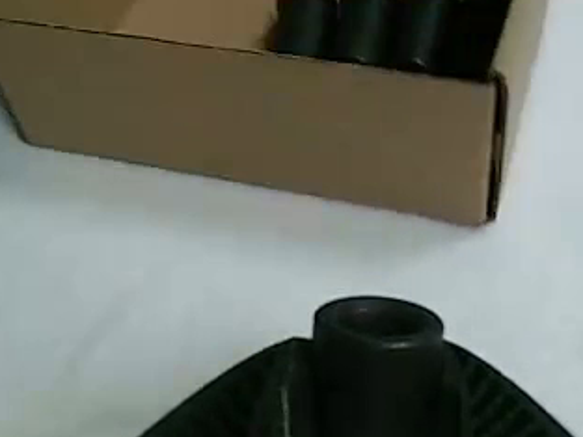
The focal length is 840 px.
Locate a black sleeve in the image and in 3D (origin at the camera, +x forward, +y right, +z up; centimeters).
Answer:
(373, 426), at (12.5, 1.2, -3.1)

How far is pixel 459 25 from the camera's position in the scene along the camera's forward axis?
27.5 centimetres

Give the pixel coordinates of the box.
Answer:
[254,112]

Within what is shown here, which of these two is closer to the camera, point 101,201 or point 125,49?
point 125,49

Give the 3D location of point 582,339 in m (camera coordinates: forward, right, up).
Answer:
(0.214, 0.076, -0.032)

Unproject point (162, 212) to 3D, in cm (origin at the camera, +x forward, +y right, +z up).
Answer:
(26.3, -3.9, 0.2)

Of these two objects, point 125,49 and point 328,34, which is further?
point 328,34

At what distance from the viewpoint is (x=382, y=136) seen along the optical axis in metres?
0.229

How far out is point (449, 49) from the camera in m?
0.270

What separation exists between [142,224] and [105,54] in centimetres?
5.2

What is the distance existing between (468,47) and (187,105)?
9.2 centimetres

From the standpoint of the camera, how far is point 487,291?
22.8 cm

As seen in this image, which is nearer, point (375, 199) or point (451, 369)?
point (451, 369)

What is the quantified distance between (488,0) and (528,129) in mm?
46

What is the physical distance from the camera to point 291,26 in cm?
28.3

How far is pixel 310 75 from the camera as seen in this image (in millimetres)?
220

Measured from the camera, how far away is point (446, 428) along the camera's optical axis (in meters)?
0.121

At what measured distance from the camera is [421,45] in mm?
270

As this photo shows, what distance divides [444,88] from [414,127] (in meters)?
0.016
